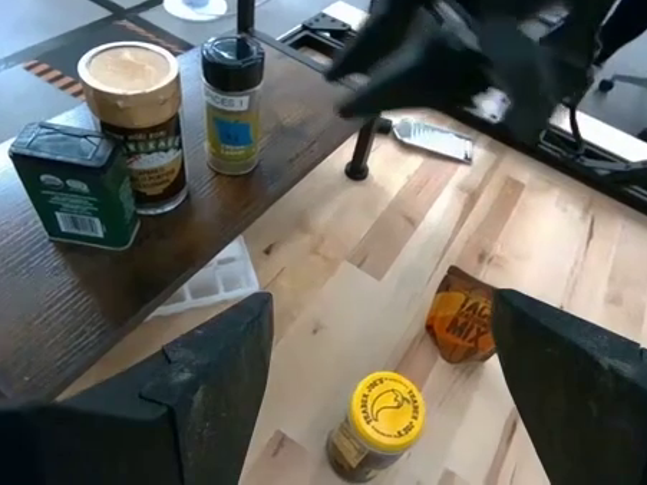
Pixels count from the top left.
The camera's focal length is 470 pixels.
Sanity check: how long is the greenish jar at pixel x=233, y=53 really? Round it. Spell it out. eleven centimetres
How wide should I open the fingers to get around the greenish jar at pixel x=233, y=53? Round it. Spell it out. four centimetres
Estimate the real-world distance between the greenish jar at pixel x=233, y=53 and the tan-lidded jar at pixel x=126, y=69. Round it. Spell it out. seven centimetres
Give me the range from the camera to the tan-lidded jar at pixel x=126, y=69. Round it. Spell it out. twenty-nine centimetres
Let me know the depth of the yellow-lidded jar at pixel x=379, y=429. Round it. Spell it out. twenty-nine centimetres
